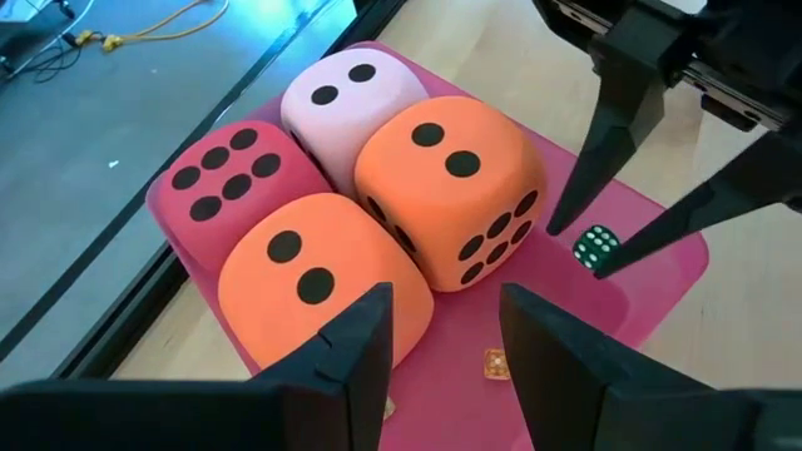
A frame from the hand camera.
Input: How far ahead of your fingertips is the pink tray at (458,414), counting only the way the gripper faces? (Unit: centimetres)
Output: 8.7 centimetres
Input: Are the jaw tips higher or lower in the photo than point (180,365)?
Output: higher
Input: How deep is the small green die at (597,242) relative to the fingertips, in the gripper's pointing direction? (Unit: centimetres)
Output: 8.3 centimetres
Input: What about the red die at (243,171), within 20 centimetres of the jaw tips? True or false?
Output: true
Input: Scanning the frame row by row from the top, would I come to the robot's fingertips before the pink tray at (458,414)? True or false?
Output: true
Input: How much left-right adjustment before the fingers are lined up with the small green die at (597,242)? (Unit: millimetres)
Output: 81 millimetres to the right
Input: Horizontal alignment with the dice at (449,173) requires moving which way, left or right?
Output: right
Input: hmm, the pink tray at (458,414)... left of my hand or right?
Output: right
